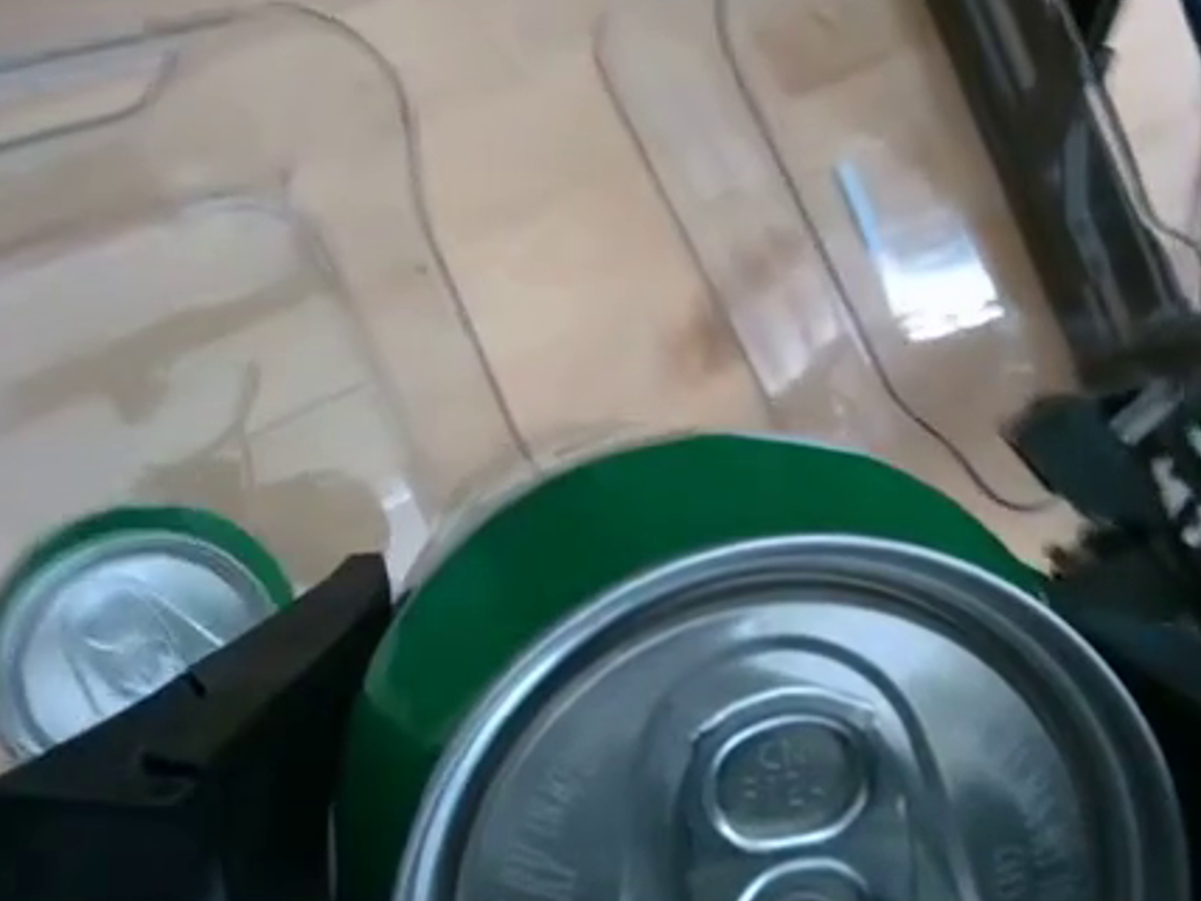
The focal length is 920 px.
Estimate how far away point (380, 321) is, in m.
0.334
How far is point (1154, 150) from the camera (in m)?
0.509
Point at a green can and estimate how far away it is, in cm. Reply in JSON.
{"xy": [784, 767], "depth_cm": 6.9}
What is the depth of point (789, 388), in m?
0.405
